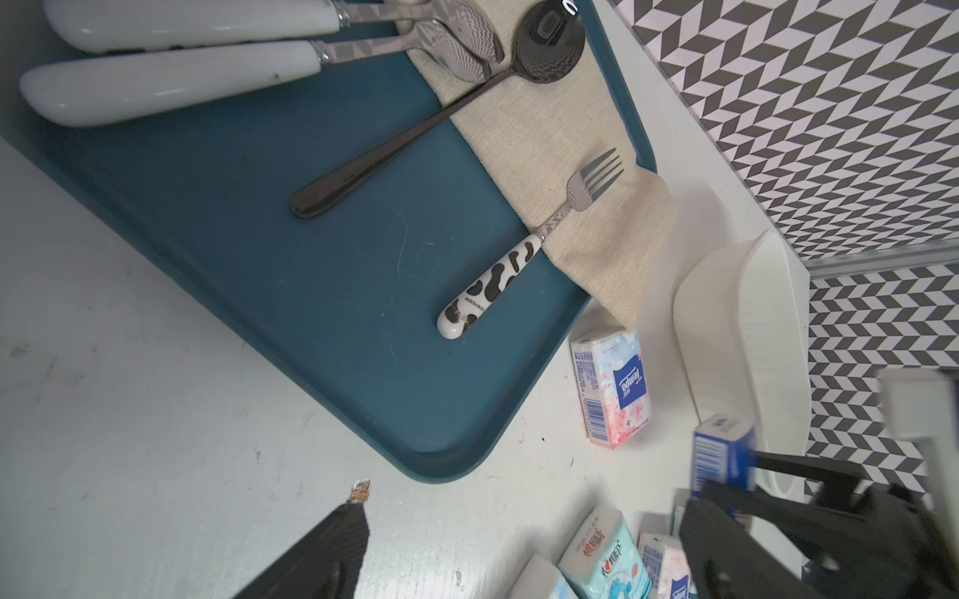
[request] How far left or right should I steer the arm to line up with the cow-patterned fork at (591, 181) in millimeters?
[reply] Right by 66 millimeters
[request] How far left or right should I steer the arm to line up with the blue tray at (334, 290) in millimeters?
[reply] Left by 77 millimeters
[request] How far left or right should I steer the arm to line up with the dark spoon in millimeters?
[reply] Right by 31 millimeters
[request] How far left or right should I steer the arm to line up with the beige cloth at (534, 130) in millimeters?
[reply] Right by 22 millimeters
[request] how far do I still have to push forward to be even with the blue tray
In millimeters, please.
[reply] 81 millimeters
